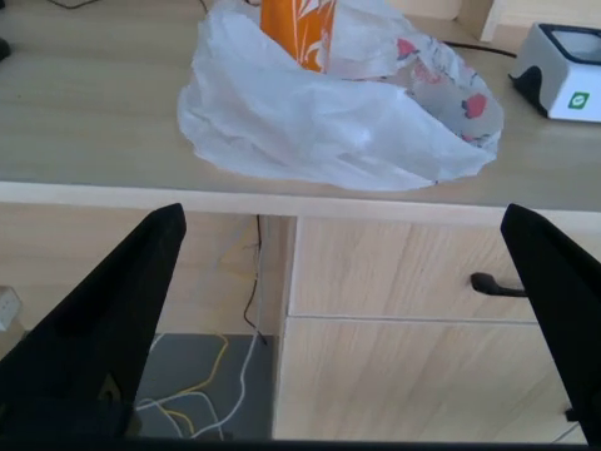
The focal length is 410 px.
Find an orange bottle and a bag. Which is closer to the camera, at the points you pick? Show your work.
Orange bottle: pixel (296, 19), depth ~ 31.6 cm
Bag: pixel (385, 124), depth ~ 23.7 cm
Comparison: 23.7 < 31.6
Closer: bag
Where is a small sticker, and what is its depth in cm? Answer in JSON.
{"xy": [580, 99], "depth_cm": 42.8}
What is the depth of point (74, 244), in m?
0.973
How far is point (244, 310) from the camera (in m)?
1.165
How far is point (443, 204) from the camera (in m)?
0.306
